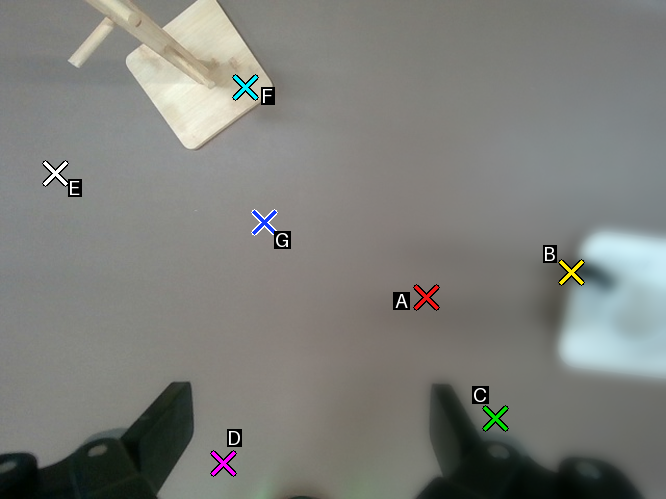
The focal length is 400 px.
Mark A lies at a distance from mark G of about 278 millimeters.
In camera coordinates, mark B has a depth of 628 millimeters.
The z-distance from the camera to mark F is 583 millimeters.
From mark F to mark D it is 617 millimeters.
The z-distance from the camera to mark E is 616 millimeters.
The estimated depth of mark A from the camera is 637 millimeters.
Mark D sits 690 millimeters from the camera.
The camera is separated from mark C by 668 millimeters.
